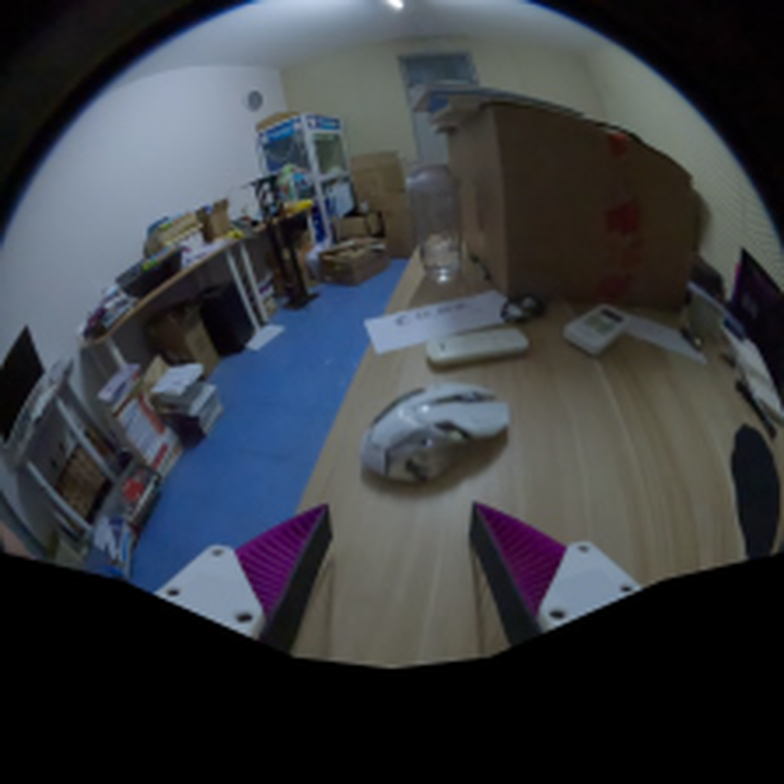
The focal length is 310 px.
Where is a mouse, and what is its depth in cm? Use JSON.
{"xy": [421, 435], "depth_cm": 22.3}
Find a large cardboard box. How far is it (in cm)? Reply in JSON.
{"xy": [554, 201], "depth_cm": 31.2}
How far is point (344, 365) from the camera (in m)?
1.659
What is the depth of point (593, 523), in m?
0.175
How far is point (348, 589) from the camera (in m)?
0.175
